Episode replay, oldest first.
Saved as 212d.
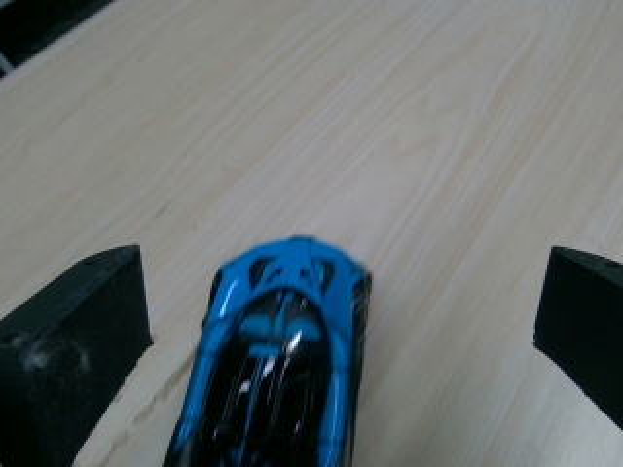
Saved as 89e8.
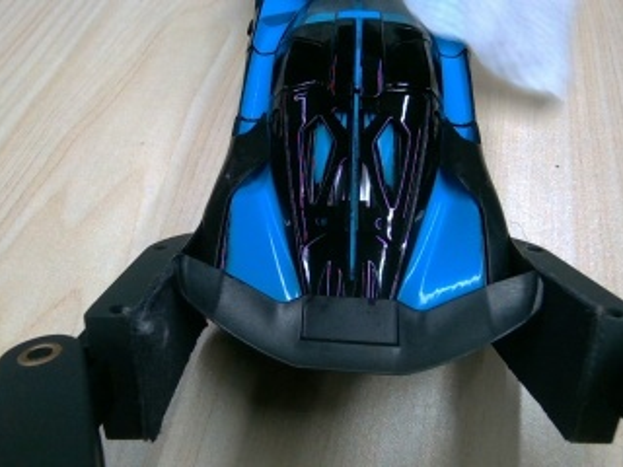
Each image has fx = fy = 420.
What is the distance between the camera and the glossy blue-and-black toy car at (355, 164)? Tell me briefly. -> Looking through the camera, the glossy blue-and-black toy car at (355, 164) is about 3.2 inches away.
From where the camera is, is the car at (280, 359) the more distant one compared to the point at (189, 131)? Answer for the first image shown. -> No.
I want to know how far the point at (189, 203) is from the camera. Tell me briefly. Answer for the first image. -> The point at (189, 203) sits 9.8 inches from the camera.
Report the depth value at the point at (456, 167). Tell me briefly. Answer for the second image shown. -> The distance between the lens and the point at (456, 167) is 3.3 inches.
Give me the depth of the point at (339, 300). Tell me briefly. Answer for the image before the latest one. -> The z-distance from the camera to the point at (339, 300) is 6.8 inches.
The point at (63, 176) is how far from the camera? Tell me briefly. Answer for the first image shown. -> The distance between the lens and the point at (63, 176) is 11.2 inches.
